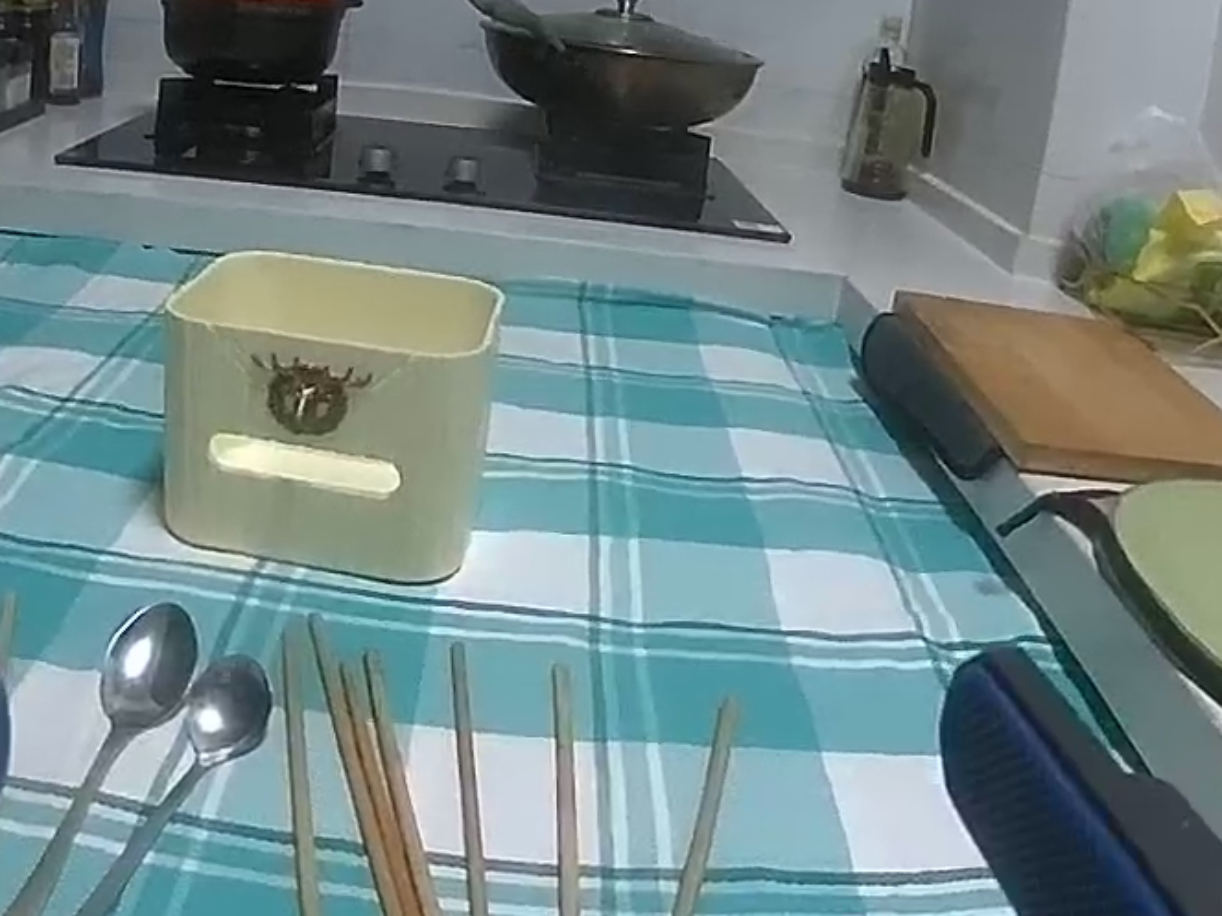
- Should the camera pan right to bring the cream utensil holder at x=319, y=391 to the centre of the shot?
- No.
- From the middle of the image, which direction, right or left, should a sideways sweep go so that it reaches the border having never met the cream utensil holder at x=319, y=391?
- Right.
